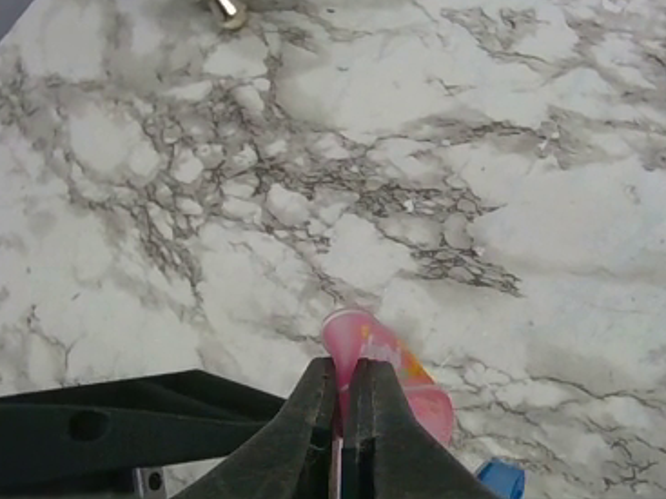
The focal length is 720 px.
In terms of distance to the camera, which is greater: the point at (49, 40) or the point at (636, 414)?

Looking at the point at (49, 40) and the point at (636, 414), the one further back is the point at (49, 40).

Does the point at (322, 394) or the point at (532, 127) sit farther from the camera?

Between the point at (322, 394) and the point at (532, 127), the object deeper in the scene is the point at (532, 127).

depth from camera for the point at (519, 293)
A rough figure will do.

Seen from the camera, the point at (519, 293) lies at a depth of 382mm.

